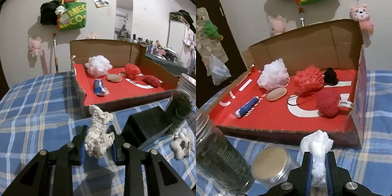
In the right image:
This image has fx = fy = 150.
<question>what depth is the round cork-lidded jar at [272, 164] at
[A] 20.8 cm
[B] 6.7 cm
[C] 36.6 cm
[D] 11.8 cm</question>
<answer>[D] 11.8 cm</answer>
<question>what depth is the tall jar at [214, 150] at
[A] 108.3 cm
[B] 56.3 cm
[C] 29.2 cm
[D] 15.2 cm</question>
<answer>[D] 15.2 cm</answer>
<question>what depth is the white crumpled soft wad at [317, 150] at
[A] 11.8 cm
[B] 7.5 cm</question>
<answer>[A] 11.8 cm</answer>
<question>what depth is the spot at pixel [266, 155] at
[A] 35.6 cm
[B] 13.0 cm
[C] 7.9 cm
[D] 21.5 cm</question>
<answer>[B] 13.0 cm</answer>
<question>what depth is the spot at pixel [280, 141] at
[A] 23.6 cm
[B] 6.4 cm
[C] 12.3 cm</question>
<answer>[A] 23.6 cm</answer>
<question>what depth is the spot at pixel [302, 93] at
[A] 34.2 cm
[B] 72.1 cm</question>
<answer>[A] 34.2 cm</answer>
